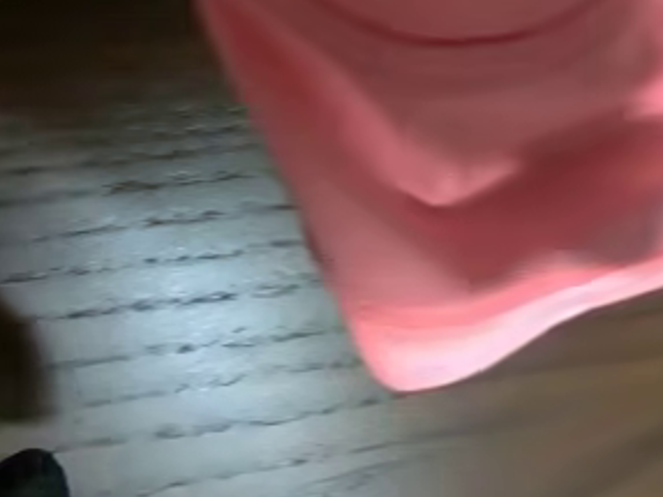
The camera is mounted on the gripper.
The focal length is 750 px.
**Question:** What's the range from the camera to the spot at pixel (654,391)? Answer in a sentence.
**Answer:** The depth is 14.9 cm.

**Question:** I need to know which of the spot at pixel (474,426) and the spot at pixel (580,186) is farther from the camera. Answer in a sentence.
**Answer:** The spot at pixel (474,426) is the more distant one.

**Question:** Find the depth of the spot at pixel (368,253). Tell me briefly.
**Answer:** Somewhere near 10.7 cm.

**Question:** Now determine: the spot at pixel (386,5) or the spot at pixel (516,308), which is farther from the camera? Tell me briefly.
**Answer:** the spot at pixel (516,308)

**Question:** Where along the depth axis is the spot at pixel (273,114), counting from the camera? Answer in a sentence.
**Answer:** The spot at pixel (273,114) sits about 9.6 cm away.

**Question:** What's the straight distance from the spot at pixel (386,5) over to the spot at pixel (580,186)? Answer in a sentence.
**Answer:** The distance is about 4.3 cm.

